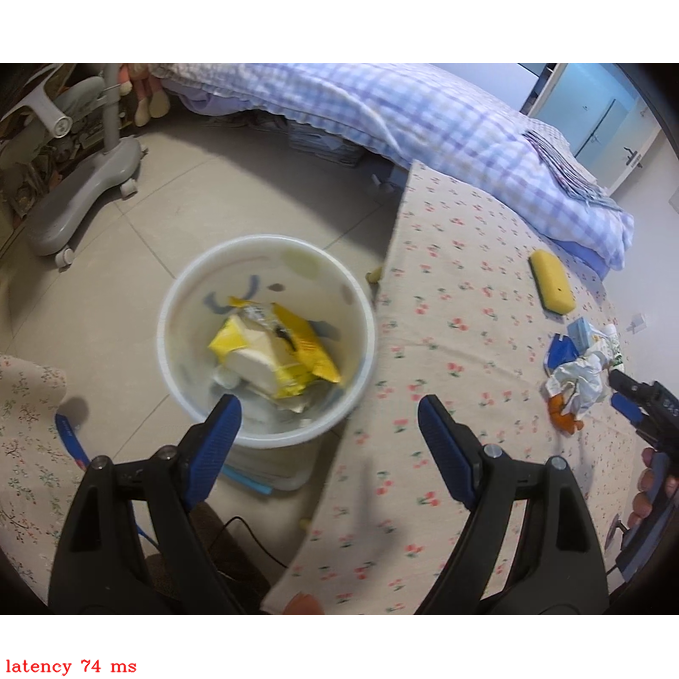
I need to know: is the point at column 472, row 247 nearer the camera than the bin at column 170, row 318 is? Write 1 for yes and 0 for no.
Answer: 0
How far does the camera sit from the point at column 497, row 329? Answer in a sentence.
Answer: From the lens, the point at column 497, row 329 is about 22.8cm away.
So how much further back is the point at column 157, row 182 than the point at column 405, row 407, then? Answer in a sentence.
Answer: The camera's distance to the point at column 157, row 182 is greater than its distance to the point at column 405, row 407 by 44.6cm.
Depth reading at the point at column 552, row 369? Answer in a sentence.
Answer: The z-distance from the camera to the point at column 552, row 369 is 22.1cm.
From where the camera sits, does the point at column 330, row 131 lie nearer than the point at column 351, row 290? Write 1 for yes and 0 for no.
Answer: 0
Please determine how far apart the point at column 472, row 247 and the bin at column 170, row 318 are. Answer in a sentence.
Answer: A straight line from the point at column 472, row 247 to the bin at column 170, row 318 would be 32.9cm long.
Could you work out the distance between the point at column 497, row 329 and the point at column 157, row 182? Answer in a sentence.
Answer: The straight-line distance between the point at column 497, row 329 and the point at column 157, row 182 is 99.5cm.
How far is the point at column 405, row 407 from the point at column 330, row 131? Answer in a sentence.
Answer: A string stretched from the point at column 405, row 407 to the point at column 330, row 131 would measure 60.5cm.
